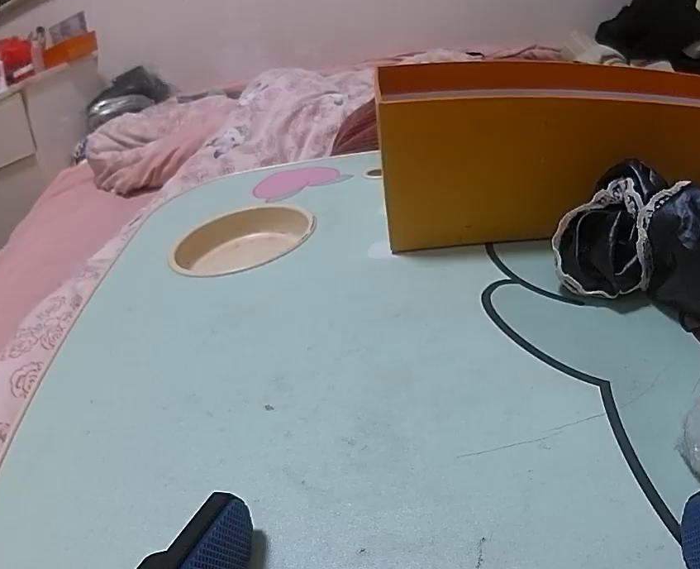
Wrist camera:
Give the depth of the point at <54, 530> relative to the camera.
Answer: 4.8 in or so.
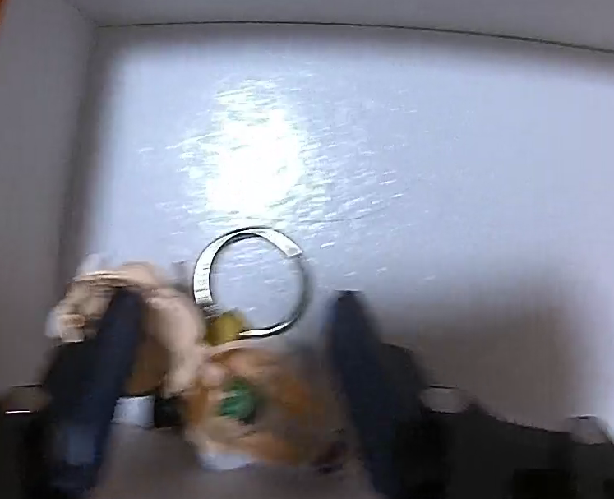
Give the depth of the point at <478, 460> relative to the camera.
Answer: 2.8 in or so.
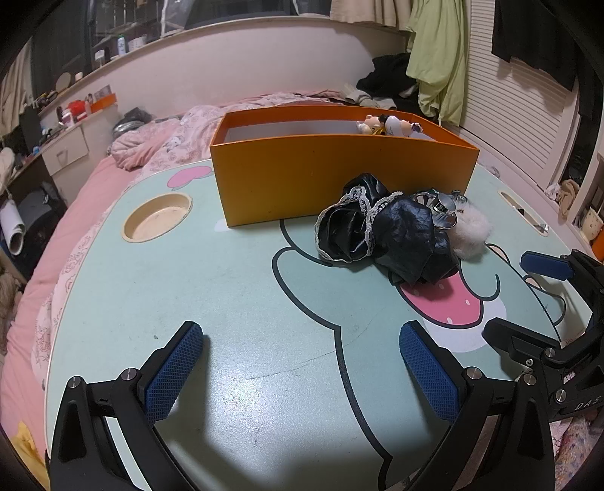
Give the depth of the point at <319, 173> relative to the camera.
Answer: 6.1 in or so.
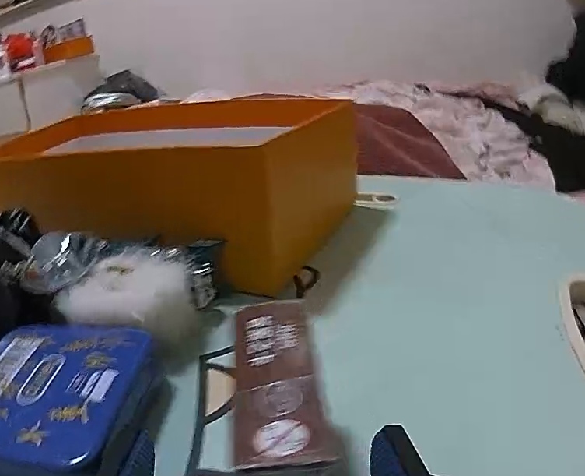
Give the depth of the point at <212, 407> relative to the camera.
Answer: 5.7 in or so.
